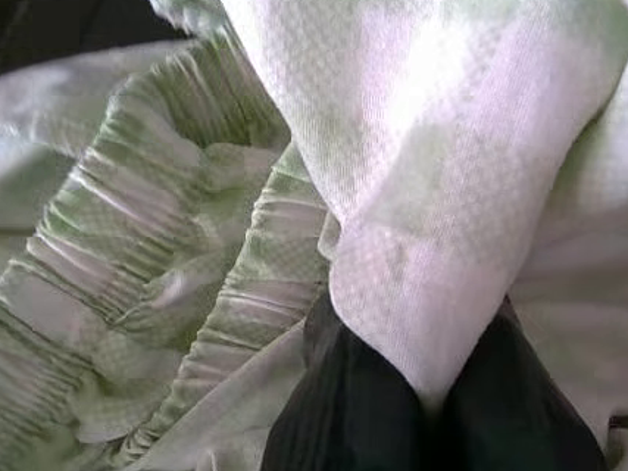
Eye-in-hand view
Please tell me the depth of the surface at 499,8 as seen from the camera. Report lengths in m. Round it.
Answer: Approx. 0.06 meters.
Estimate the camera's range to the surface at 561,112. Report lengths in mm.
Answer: Approx. 61 millimeters.
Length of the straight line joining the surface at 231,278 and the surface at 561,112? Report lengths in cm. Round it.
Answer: Approx. 6 centimeters.
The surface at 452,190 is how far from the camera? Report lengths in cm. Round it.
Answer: Approx. 6 centimeters.
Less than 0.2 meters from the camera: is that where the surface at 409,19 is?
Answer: Yes.
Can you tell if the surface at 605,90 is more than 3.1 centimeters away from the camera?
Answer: Yes.
